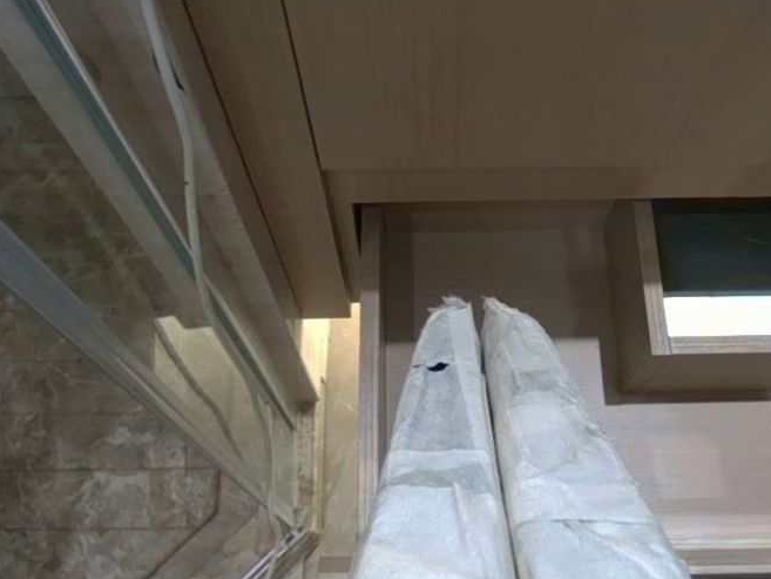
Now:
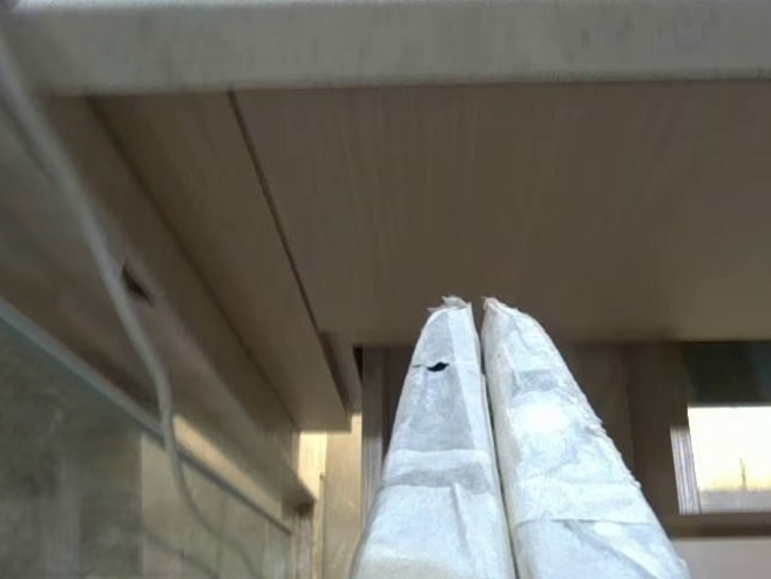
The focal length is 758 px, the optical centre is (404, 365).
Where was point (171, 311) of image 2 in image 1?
[193, 113]
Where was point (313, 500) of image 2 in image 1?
[315, 398]
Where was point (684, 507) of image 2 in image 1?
[657, 351]
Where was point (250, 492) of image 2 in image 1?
[257, 360]
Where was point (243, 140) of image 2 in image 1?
out of view
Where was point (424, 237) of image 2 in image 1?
[413, 52]
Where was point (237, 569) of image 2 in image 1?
[246, 424]
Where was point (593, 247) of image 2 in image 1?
[562, 64]
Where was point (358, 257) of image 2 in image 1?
[356, 79]
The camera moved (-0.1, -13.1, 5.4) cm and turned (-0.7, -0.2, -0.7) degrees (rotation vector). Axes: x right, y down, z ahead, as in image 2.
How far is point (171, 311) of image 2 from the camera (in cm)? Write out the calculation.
In image 1: (193, 113)
Lens distortion: small
Corrected for the turn = (193, 113) rotated by (0.7, 0.2, 0.7) degrees = (198, 100)
Disparity in y = 100 - 311 = -211 px
Pixels from centre = 100 - 365 = -265 px
Depth = (focal length * move down - pixels from centre * move ahead) / disparity = (758 * (-13.1) - (-265) * 5.4) / (-211) = (-9929.8 - (-1431)) / (-211) = -8498.8 / (-211) = 40.3 cm
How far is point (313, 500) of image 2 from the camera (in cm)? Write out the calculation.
In image 1: (315, 398)
Lens distortion: small
Corrected for the turn = (315, 398) rotated by (0.7, 0.2, 0.7) degrees = (317, 388)
Disparity in y = 388 - 500 = -112 px
Pixels from centre = 388 - 365 = 23 px
Depth = (focal length * move down - pixels from centre * move ahead) / disparity = (758 * (-13.1) - 23 * 5.4) / (-112) = (-9929.8 - 124.2) / (-112) = -10054 / (-112) = 89.8 cm
